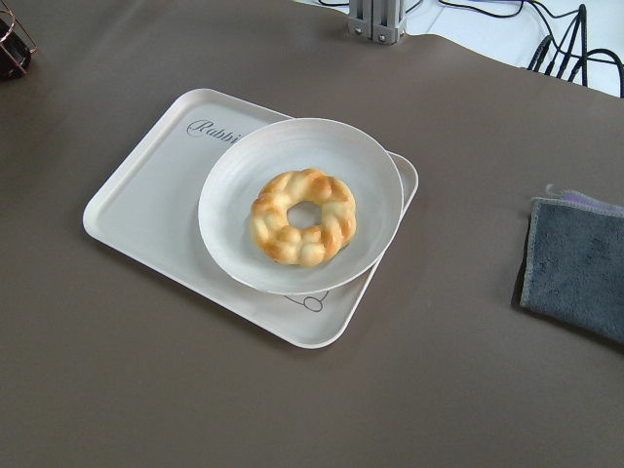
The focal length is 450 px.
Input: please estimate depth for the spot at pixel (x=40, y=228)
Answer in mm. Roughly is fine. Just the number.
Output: 490
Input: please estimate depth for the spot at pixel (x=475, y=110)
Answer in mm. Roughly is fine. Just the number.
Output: 496
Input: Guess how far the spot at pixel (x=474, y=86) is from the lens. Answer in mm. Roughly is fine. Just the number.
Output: 513
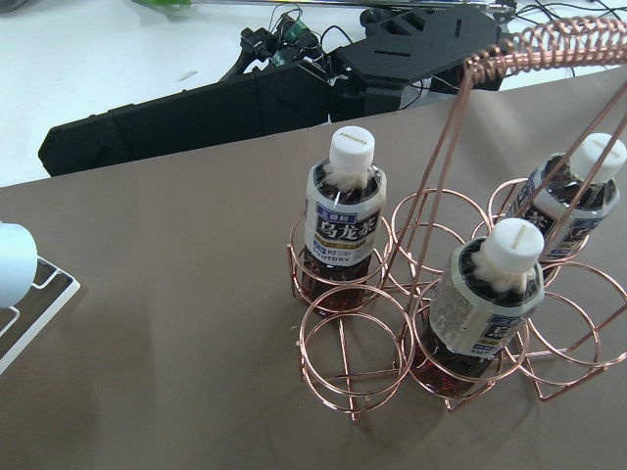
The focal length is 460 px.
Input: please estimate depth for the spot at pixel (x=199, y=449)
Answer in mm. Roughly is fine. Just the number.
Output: 406
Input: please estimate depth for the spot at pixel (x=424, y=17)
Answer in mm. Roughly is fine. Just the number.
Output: 712
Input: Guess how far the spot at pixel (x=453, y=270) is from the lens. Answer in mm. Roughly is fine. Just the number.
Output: 303
